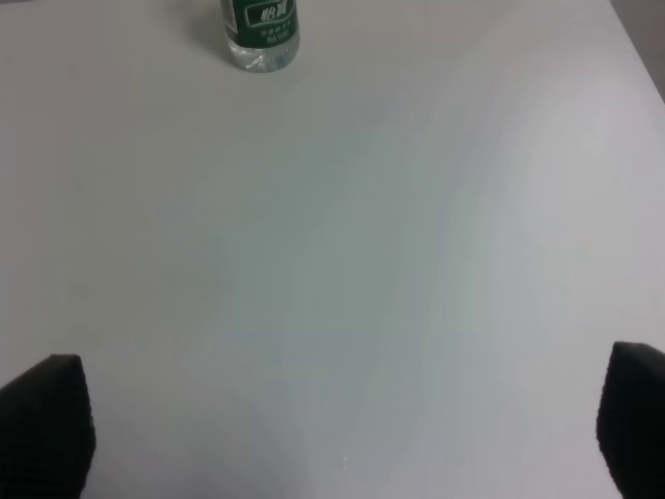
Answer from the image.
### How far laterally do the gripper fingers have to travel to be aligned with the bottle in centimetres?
left 4 cm

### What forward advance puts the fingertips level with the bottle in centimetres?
38 cm

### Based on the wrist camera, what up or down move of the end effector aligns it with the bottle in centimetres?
up 4 cm

